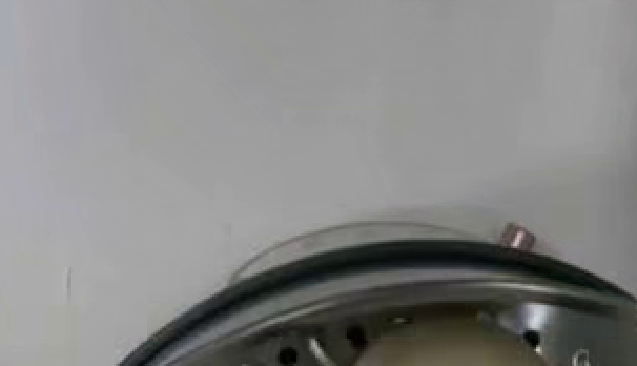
Question: Find the distance between point (x=545, y=194) and the camera. (Unit: centimetres) Tell me briefly.
Answer: Point (x=545, y=194) appears at a camera distance of 37.9 cm.

Question: At what distance from the camera does point (x=280, y=310) appear (centimetres)? Tell me briefly.
Answer: Point (x=280, y=310) appears at a camera distance of 18.3 cm.

Question: What's the spatial distance between point (x=152, y=24) and point (x=589, y=257) (centimetres)? Tell me briefly.
Answer: Measured point to point, point (x=152, y=24) and point (x=589, y=257) are 26.9 cm apart.

Question: Please compute the straight-line distance between point (x=545, y=194) and point (x=280, y=310). (Unit: centimetres) Tell me briefly.
Answer: Measured in 3D, the distance from point (x=545, y=194) to point (x=280, y=310) is 24.2 cm.

Question: Depth estimate for point (x=259, y=234), please. (Unit: centimetres) Tell me briefly.
Answer: From where the picture was taken, point (x=259, y=234) is about 37.8 cm away.

